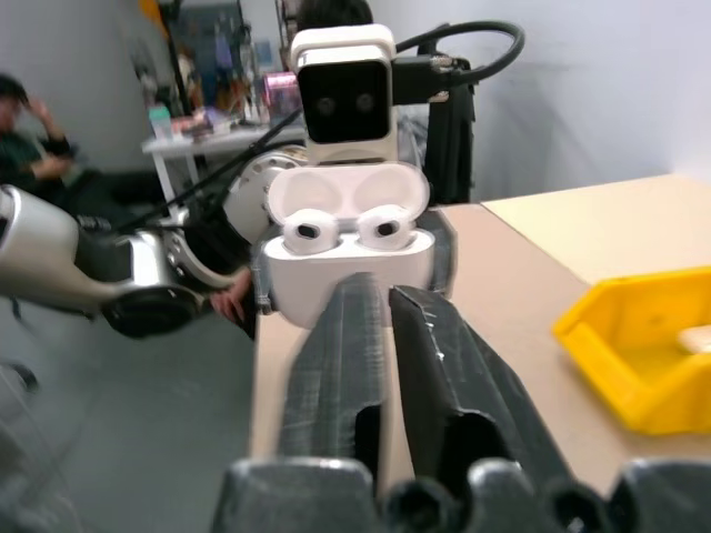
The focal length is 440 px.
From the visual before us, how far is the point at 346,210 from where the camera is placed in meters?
0.15

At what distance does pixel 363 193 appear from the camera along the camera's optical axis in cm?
14.5

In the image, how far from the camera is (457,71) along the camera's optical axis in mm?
203

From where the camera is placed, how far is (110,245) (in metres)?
0.32

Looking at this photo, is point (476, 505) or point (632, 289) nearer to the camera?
point (476, 505)

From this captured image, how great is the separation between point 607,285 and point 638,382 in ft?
0.29

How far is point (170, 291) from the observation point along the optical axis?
1.056ft

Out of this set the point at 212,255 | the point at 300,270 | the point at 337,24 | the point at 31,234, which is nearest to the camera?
the point at 300,270

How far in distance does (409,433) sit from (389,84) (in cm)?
16.2

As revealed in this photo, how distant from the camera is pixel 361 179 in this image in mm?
145

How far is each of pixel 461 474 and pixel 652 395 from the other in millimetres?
291

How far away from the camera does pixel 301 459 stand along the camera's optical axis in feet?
0.16

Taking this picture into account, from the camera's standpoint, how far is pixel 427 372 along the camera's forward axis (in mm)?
67

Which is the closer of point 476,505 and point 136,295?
point 476,505

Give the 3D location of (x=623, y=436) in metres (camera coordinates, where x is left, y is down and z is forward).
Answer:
(-0.192, 0.124, 0.304)

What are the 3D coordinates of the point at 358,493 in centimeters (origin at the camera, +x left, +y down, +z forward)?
(-0.1, 2.4, 4.5)

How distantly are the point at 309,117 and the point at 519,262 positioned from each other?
0.44m

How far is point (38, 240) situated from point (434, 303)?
28.1 centimetres

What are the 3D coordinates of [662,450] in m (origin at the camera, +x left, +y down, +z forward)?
(-0.211, 0.128, 0.292)

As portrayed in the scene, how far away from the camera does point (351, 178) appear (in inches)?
5.75

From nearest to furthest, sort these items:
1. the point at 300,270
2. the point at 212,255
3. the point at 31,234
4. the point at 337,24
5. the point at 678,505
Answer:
the point at 678,505 → the point at 300,270 → the point at 337,24 → the point at 31,234 → the point at 212,255

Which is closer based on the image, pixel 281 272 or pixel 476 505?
pixel 476 505

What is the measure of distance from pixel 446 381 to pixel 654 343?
15.94 inches
